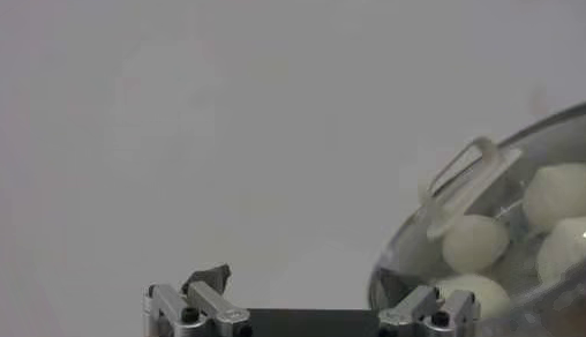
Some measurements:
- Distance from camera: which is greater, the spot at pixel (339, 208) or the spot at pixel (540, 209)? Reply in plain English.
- Looking at the spot at pixel (339, 208) and the spot at pixel (540, 209), the one further back is the spot at pixel (339, 208).
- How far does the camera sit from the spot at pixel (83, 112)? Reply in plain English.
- The depth of the spot at pixel (83, 112) is 0.652 meters.
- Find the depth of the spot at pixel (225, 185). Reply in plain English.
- The camera sees the spot at pixel (225, 185) at a depth of 0.656 meters.
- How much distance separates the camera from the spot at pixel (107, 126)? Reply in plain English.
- The distance from the camera to the spot at pixel (107, 126) is 0.652 meters.
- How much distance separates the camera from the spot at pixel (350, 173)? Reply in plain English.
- As far as I can tell, the spot at pixel (350, 173) is 0.667 meters from the camera.
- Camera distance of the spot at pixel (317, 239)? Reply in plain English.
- The spot at pixel (317, 239) lies at roughly 0.658 meters from the camera.
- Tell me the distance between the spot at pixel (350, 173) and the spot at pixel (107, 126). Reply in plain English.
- Measured point to point, the spot at pixel (350, 173) and the spot at pixel (107, 126) are 0.428 meters apart.
